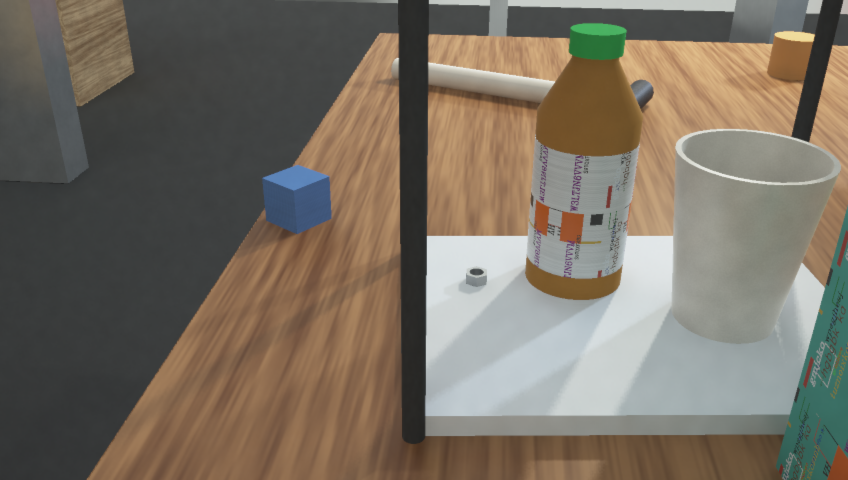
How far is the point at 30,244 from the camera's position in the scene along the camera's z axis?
2039mm

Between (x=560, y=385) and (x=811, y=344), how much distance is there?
120 millimetres

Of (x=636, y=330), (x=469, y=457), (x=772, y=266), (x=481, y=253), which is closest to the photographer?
(x=469, y=457)

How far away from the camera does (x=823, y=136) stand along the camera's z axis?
2.541 feet

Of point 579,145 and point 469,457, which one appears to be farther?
point 579,145

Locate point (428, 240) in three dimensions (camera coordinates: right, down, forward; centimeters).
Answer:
(0.3, 0.0, 54.5)

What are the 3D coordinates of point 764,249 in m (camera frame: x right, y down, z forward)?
(0.173, 0.005, 0.401)

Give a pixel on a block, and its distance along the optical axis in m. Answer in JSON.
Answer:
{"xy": [297, 198], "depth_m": 0.569}

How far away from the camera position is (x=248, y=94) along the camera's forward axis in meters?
3.21

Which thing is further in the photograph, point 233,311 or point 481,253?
point 481,253

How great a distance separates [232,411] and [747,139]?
32.0cm

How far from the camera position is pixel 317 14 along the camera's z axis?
4.64m

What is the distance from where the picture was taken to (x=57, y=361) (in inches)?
62.60

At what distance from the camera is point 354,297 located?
50.1 cm

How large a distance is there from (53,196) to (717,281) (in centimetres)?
226.2

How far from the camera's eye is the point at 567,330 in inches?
17.61

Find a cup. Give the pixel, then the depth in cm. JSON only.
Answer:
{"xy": [743, 227], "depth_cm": 39.6}

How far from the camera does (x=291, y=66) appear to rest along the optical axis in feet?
11.82

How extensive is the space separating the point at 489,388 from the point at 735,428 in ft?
0.40
